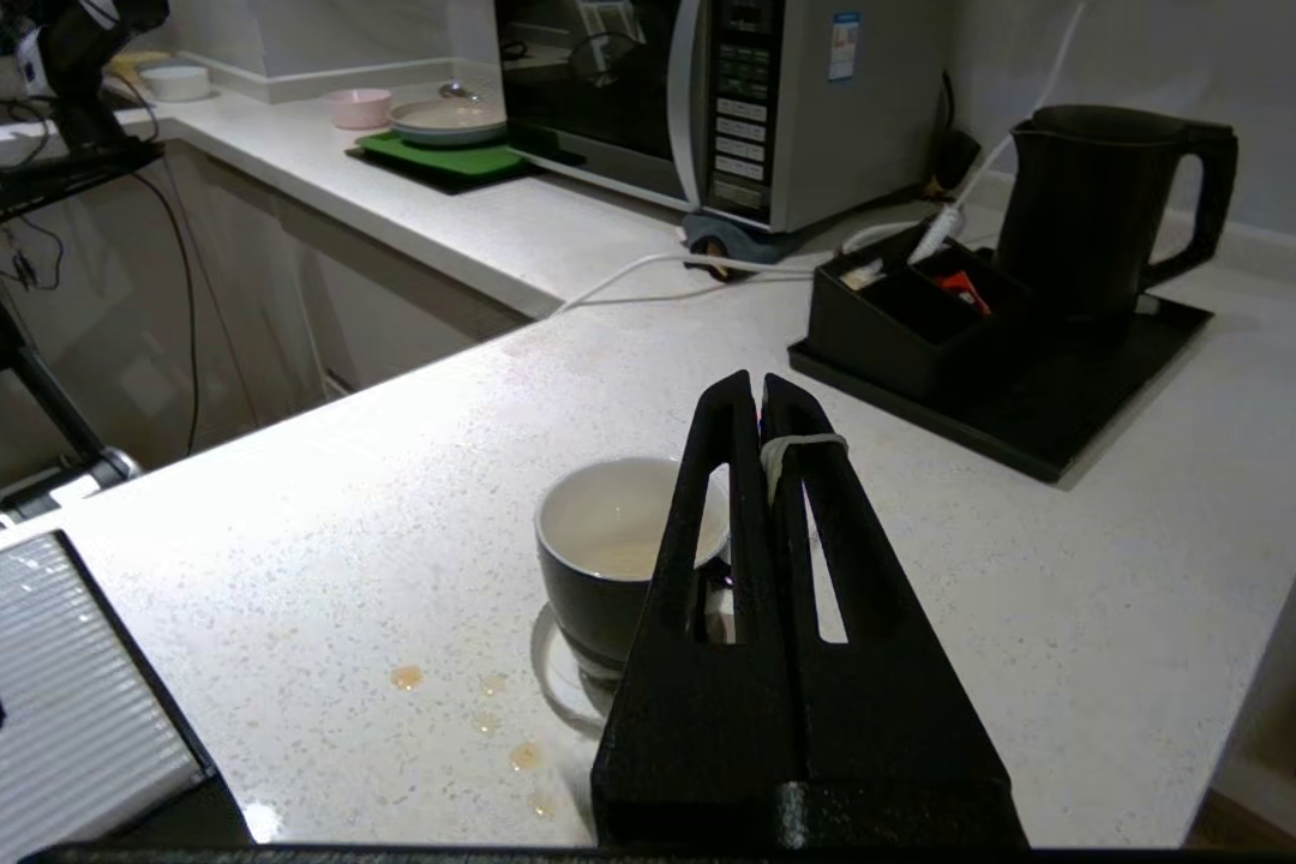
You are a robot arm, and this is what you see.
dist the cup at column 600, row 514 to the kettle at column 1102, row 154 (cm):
50.3
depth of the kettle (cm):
61.0
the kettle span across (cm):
17.8
